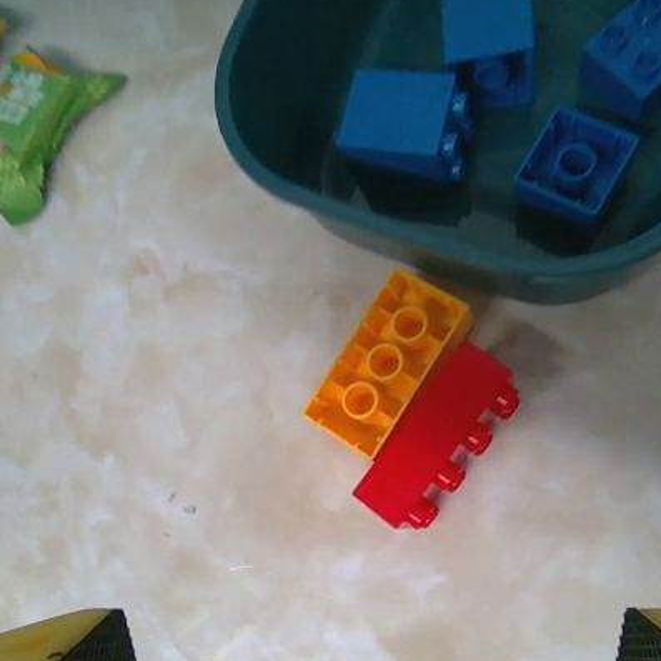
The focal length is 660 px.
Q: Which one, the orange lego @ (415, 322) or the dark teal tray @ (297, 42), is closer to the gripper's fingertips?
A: orange lego
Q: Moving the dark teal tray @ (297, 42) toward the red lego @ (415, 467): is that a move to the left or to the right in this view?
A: right
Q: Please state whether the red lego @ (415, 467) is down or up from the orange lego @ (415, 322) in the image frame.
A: down
